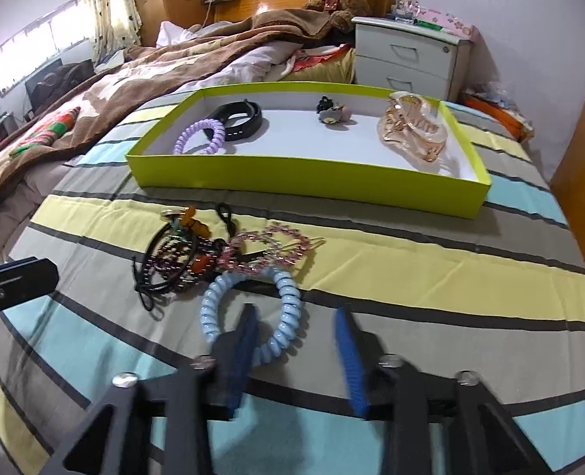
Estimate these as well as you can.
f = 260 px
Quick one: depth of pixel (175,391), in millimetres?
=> 61 millimetres
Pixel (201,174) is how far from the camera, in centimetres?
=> 18.0 centimetres
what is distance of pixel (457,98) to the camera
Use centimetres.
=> 88.4 centimetres
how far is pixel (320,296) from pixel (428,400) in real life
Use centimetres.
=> 8.1 centimetres
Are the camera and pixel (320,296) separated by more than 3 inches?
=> yes
